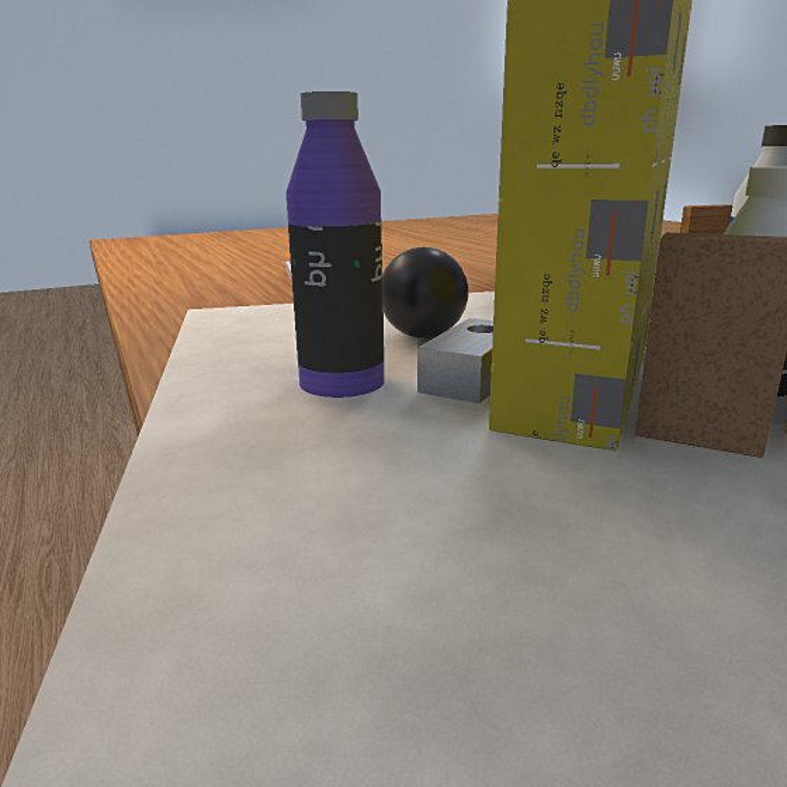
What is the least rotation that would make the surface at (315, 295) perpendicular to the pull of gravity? 90 degrees
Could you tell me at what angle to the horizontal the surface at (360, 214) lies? 90 degrees
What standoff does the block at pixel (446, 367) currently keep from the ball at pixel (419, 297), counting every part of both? 27 millimeters
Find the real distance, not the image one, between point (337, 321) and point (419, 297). 105 millimeters
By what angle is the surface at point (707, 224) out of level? 90 degrees
